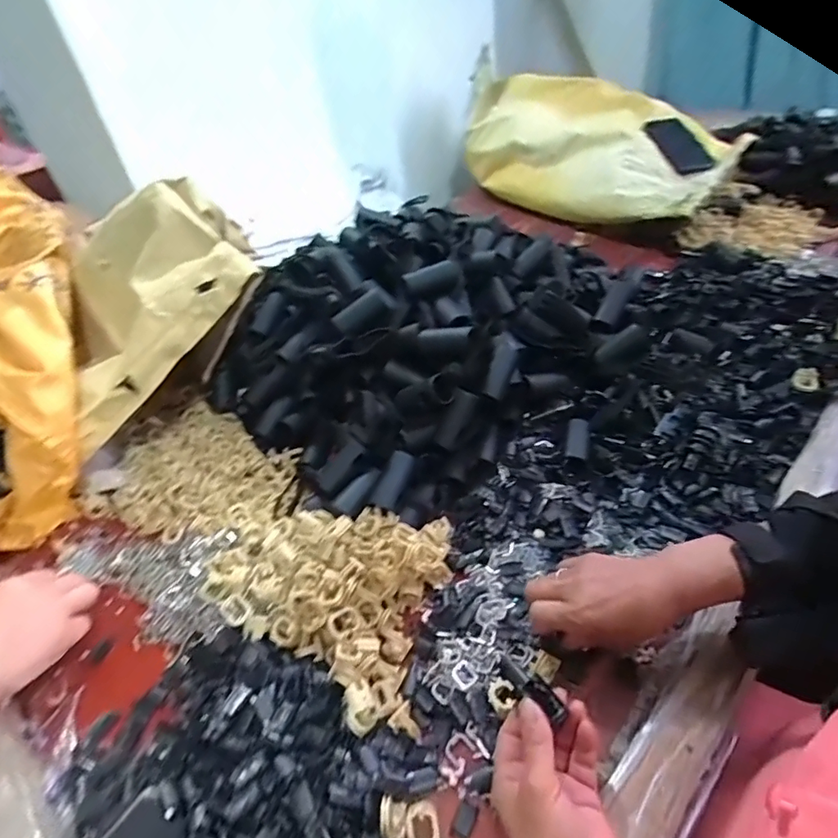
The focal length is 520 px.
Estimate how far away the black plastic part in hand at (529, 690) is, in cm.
36.4
